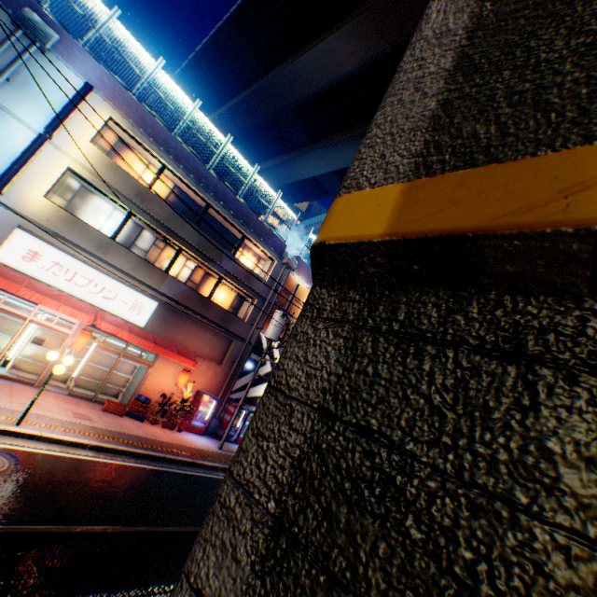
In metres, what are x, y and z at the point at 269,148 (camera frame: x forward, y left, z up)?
(32.12, 3.16, 16.11)

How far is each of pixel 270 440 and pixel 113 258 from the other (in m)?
15.0

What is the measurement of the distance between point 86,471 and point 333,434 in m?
10.4

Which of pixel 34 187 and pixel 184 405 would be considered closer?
pixel 34 187

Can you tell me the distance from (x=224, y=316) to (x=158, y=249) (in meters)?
5.13

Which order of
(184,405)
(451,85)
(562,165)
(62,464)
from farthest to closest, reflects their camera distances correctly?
1. (184,405)
2. (62,464)
3. (451,85)
4. (562,165)

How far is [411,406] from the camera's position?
1.00 metres

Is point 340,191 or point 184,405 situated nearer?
point 340,191

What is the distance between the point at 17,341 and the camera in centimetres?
1259

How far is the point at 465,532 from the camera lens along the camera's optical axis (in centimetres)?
77

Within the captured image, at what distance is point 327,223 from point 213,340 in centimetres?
1713

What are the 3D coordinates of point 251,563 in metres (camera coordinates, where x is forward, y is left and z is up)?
(1.07, 0.17, -0.95)

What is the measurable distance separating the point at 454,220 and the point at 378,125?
40.0 inches

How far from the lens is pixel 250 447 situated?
1.33 m

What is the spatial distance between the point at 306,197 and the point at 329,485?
38.8m

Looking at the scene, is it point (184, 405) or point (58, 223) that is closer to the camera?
point (58, 223)

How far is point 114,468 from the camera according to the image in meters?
9.19

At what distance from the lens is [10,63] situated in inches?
416

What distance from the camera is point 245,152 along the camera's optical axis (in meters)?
34.1

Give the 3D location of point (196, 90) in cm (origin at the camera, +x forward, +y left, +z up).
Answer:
(2928, 1002, 2045)

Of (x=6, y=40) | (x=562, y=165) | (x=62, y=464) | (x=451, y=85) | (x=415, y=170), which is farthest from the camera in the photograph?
(x=6, y=40)

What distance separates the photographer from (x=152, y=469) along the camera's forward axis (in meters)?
10.3

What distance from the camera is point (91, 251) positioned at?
1297 centimetres
